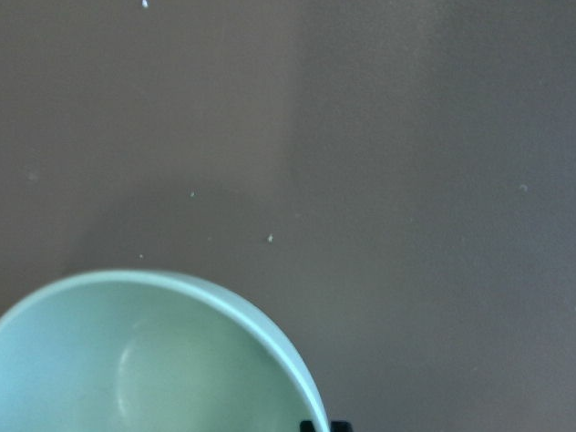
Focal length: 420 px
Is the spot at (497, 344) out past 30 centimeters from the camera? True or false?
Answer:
False.
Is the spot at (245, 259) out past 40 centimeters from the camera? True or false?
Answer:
False.
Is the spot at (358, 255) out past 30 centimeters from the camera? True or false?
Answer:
False.
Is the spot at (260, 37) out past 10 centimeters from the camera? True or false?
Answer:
True.
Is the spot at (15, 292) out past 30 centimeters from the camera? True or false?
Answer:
False.
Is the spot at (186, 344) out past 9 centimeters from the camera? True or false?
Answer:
True.
